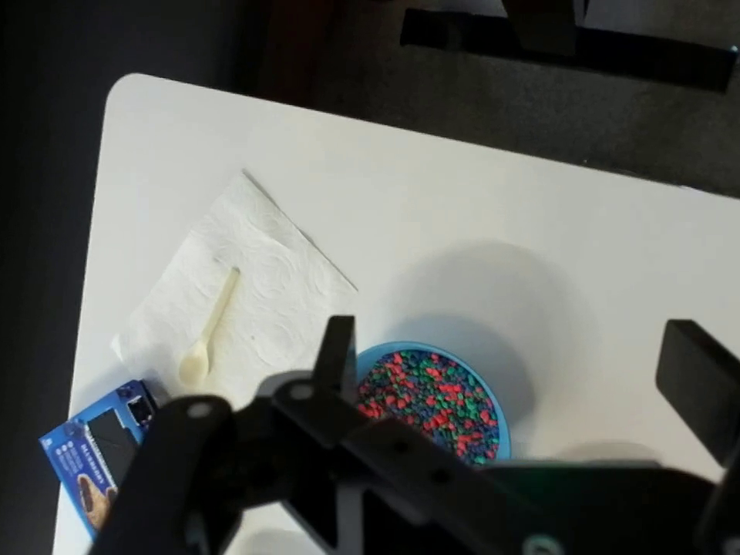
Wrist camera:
How far is the smooth white table at (333, 177) from where the picture was taken in metres? Roughly is fine.
roughly 0.57 metres
How far is the spot at (375, 475) from where the picture was taken in metres? Roughly is fine.
roughly 0.09 metres
How far is the spot at (62, 349) from where the picture was taken in metres? Roughly is fine.
roughly 1.05 metres
How far is the spot at (566, 88) from where the picture was taken in metres? Roughly is fine.
roughly 1.15 metres
How far is the spot at (185, 304) from where the picture was taken in metres? Roughly is fine.
roughly 0.65 metres
How far is the spot at (416, 376) from where the picture was taken in metres? Roughly is fine.
roughly 0.51 metres
